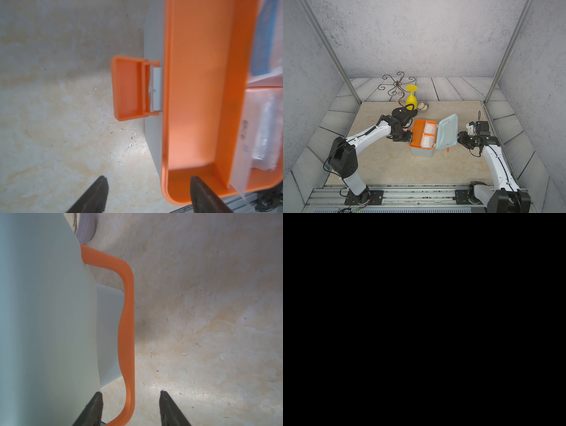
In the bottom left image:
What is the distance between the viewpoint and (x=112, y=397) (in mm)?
354

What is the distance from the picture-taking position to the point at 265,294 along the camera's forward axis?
16.4 cm

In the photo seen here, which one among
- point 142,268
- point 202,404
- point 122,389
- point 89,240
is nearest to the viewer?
point 202,404

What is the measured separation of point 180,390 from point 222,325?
0.441ft

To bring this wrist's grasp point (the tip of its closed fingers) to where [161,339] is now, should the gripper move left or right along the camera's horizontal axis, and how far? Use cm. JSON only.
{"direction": "right", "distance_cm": 4.7}

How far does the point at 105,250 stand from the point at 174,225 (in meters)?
0.20

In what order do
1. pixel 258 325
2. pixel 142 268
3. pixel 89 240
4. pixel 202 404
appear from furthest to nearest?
pixel 89 240, pixel 142 268, pixel 202 404, pixel 258 325

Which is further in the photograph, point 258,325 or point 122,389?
point 122,389

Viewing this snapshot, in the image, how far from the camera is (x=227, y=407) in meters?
0.19

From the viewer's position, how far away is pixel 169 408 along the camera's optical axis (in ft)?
0.24

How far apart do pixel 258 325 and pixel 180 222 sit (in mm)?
193

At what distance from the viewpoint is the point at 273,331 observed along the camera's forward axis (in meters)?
0.16

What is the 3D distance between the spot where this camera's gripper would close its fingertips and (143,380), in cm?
20.3

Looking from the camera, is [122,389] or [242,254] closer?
[242,254]

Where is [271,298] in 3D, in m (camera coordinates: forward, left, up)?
(0.162, -0.160, 0.024)

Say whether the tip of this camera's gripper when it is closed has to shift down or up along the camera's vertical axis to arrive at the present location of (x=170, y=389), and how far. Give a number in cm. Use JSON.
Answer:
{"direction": "down", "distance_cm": 7.8}

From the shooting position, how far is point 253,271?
0.17 metres

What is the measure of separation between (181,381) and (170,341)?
2.84 inches

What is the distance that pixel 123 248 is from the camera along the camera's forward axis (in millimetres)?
300

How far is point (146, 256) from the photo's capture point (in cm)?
26.2

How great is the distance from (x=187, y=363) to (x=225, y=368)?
0.181 ft

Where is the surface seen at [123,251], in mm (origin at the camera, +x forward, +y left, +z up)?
(302, 47, 157)

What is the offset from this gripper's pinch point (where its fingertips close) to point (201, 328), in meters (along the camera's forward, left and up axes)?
(0.113, -0.106, 0.040)

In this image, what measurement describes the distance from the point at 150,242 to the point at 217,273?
14.2 cm

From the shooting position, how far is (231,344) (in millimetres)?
185

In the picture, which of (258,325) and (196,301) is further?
(196,301)

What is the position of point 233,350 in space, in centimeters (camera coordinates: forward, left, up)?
(18.4, -13.3, -4.2)
